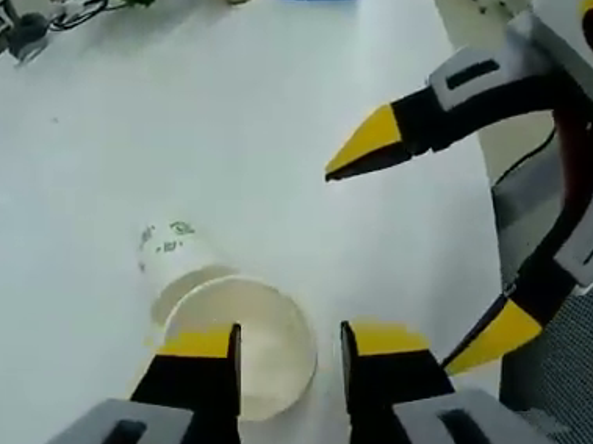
Of the spot at pixel [258, 249] and the spot at pixel [354, 147], the more distant from the viewpoint is the spot at pixel [258, 249].
Out of the spot at pixel [88, 350] and the spot at pixel [252, 108], the one further from the camera is the spot at pixel [252, 108].
The camera sees the spot at pixel [463, 8] at a depth of 218.5 cm.
The spot at pixel [169, 236] has a depth from the camera of 23.6 cm.
The depth of the spot at pixel [133, 88] is 43.4 cm.
The estimated distance from the spot at pixel [133, 88] to the spot at pixel [252, 108] is 20.8 cm.
A straight line from the spot at pixel [463, 8] to the spot at pixel [258, 249] would be 304.8 cm long.
A straight line from the spot at pixel [354, 147] to the spot at pixel [88, 350] would be 28.4 cm long.
